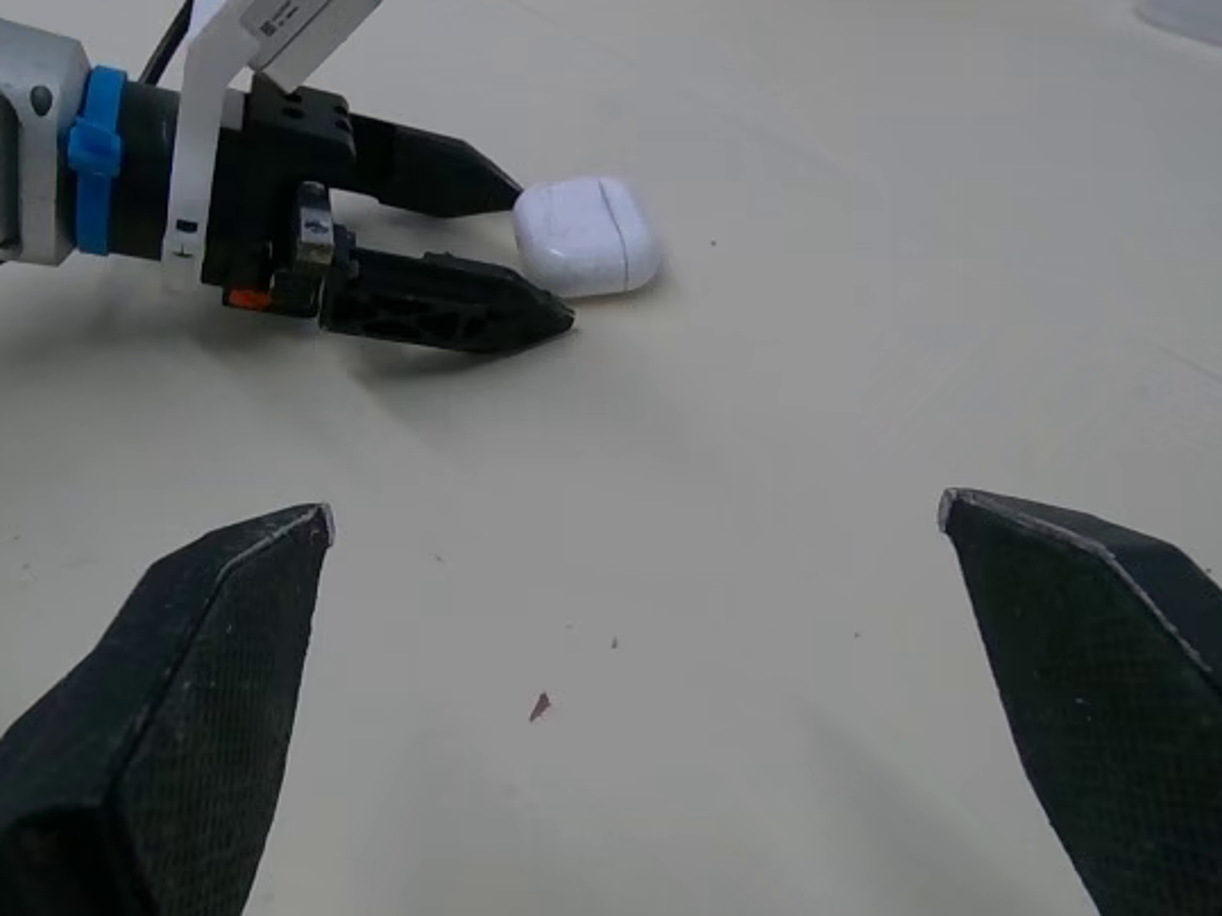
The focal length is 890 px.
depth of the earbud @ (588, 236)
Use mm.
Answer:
The camera is 288 mm from the earbud @ (588, 236).
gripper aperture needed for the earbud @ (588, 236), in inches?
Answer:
I'd say 1.7 in.
